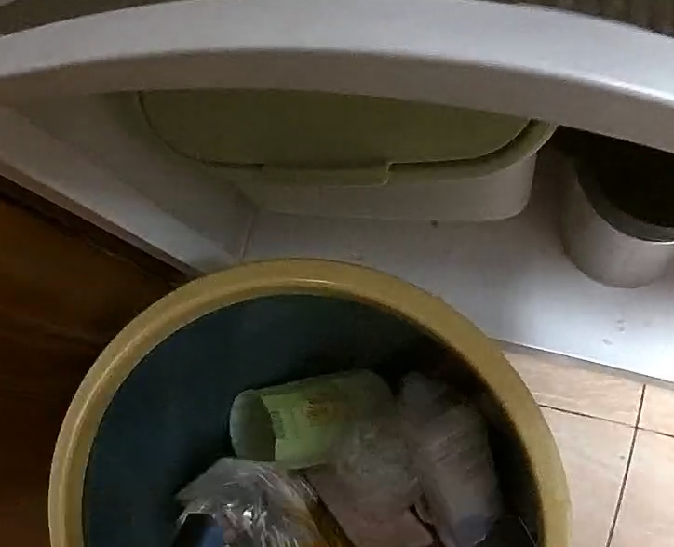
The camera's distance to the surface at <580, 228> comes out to 0.328 meters.
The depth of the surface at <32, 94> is 0.104 meters.
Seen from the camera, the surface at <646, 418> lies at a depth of 0.360 meters.
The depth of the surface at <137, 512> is 0.275 meters.
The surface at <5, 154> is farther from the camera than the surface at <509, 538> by 0.095 meters.
